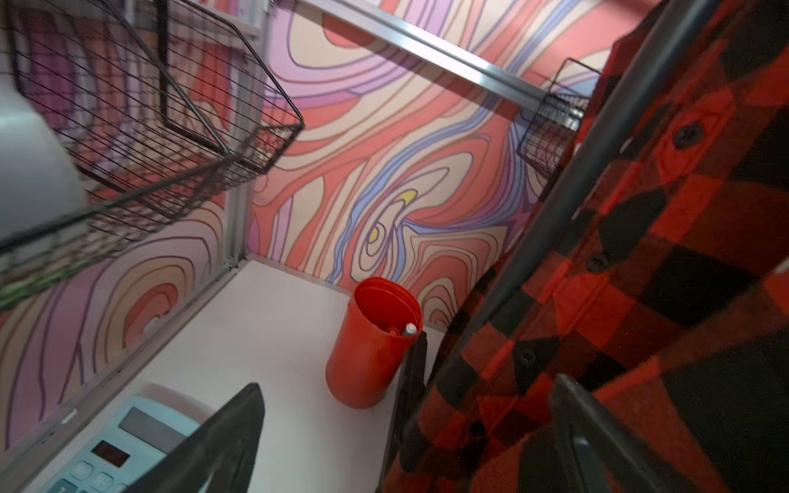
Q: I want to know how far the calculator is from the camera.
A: 0.270 m
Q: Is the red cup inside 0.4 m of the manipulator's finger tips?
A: yes
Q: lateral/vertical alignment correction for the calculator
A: 0.268 m to the left; 0.200 m down
